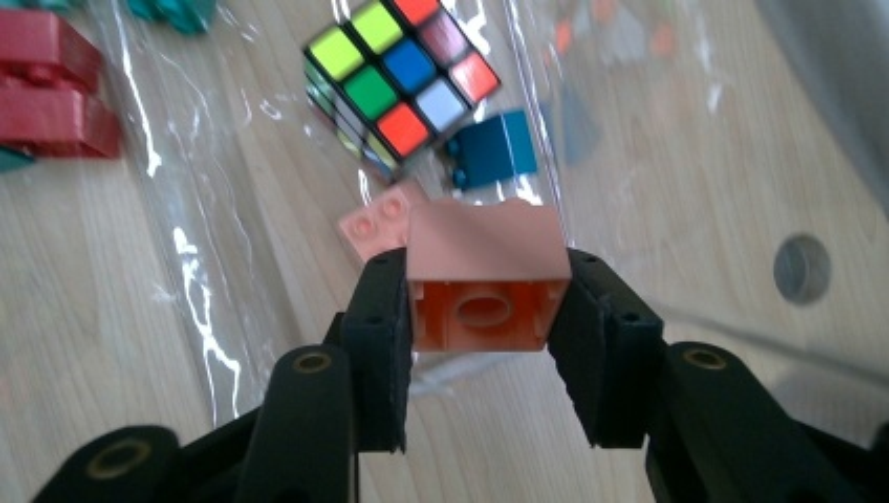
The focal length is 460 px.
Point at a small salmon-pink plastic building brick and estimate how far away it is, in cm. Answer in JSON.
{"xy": [489, 269], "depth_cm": 8.5}
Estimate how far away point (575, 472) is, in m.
0.26
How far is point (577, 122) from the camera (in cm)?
25.6
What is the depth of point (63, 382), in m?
0.19
